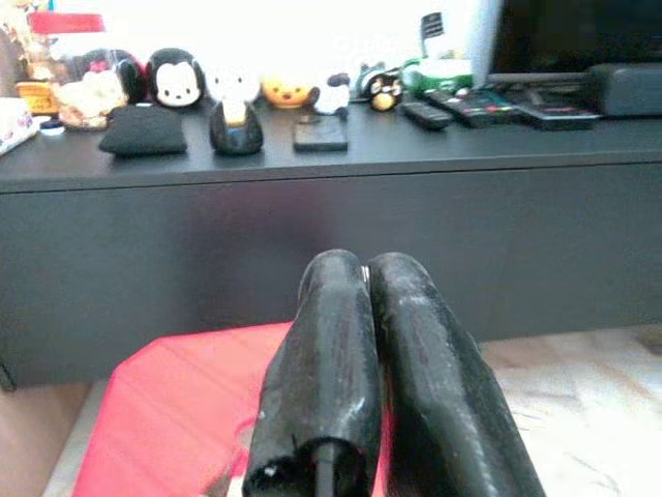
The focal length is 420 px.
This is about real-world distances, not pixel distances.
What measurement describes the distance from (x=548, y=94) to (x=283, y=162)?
569mm

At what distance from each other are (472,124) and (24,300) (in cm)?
70.6

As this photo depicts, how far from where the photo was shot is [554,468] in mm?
787

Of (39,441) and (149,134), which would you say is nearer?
(149,134)

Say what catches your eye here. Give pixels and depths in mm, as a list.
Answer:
- black pouch (143, 130): 551 mm

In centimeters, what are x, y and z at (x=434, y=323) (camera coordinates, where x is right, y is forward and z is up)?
(1.6, 6.5, -1.3)

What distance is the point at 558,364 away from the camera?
983 millimetres

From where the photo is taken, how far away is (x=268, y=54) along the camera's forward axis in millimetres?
827

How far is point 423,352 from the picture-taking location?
0.060 m

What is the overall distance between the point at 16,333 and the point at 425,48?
85.7 cm

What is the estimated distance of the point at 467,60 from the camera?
82.7 centimetres

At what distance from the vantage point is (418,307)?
6.9 cm

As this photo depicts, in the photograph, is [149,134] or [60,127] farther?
[60,127]

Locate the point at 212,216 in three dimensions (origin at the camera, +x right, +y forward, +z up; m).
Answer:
(-0.150, 0.538, 0.033)

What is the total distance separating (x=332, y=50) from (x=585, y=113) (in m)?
0.480

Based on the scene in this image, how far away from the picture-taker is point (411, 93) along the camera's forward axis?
0.859 m

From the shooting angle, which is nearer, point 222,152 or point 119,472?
point 119,472

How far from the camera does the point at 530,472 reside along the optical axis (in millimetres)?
53
